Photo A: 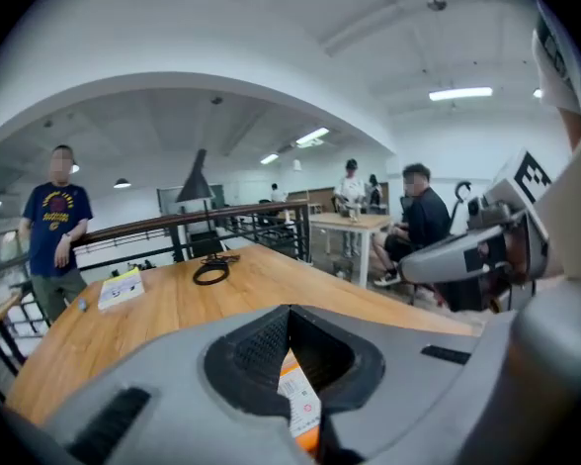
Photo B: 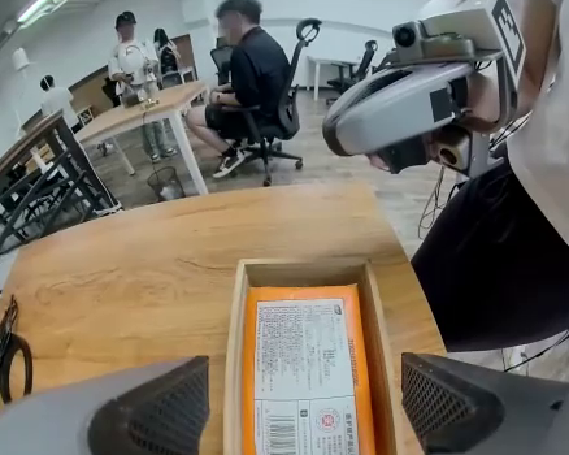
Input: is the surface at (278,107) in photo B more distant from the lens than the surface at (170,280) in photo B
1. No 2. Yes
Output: 2
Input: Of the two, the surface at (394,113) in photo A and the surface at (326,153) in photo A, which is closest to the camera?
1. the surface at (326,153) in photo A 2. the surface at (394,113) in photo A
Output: 2
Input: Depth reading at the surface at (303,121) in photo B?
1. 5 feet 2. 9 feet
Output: 2
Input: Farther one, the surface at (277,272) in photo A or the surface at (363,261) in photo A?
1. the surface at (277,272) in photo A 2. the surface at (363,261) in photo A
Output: 2
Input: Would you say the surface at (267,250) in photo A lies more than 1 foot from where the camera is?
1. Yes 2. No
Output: 1
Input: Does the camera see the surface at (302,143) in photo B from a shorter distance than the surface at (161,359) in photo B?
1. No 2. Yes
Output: 1
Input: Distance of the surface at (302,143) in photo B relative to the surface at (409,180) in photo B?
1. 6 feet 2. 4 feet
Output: 2
